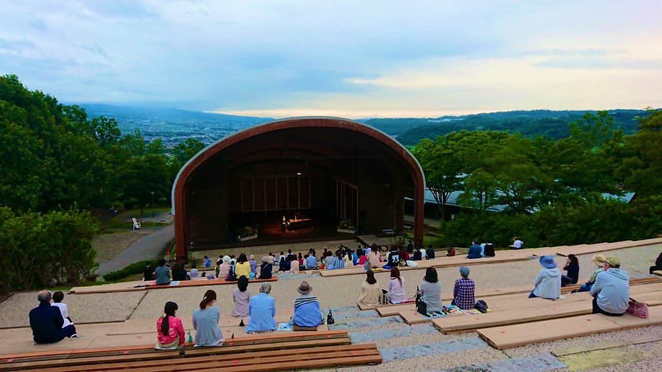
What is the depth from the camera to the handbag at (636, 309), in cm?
594.5
